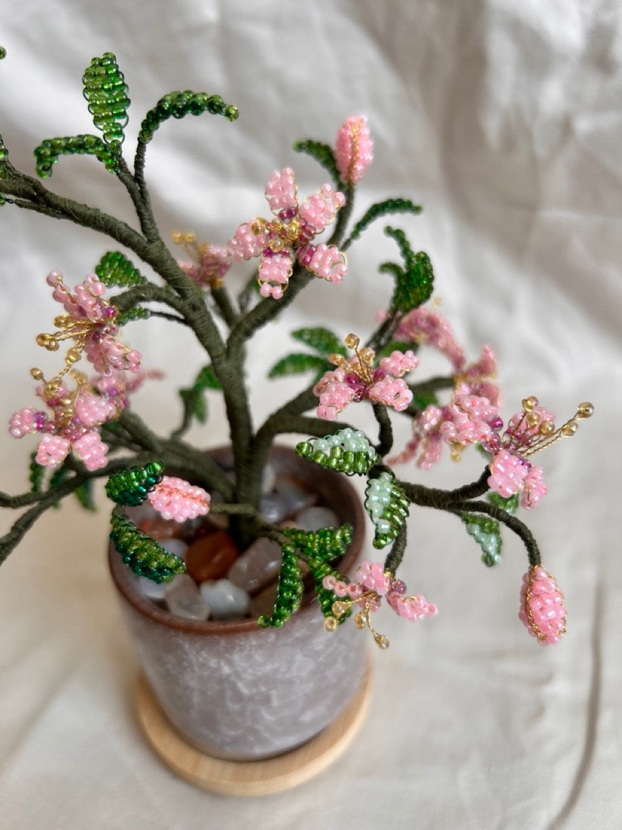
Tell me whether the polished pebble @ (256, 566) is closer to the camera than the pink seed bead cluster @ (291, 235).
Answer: No.
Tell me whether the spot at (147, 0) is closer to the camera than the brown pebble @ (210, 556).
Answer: No.
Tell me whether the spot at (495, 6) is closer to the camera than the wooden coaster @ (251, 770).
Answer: No.
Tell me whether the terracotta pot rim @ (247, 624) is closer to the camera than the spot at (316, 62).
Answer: Yes.
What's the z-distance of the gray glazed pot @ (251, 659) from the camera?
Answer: 39.0 cm.
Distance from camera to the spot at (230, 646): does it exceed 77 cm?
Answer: No.
